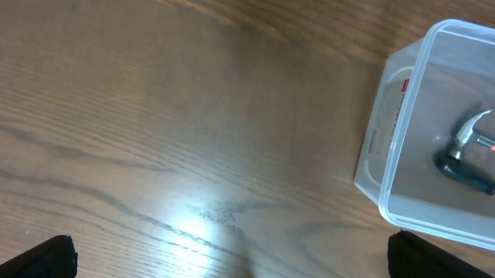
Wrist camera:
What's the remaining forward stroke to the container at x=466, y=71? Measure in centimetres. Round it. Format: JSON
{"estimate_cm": 29}
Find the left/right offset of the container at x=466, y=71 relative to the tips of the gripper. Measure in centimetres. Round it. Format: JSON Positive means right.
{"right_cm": 26}
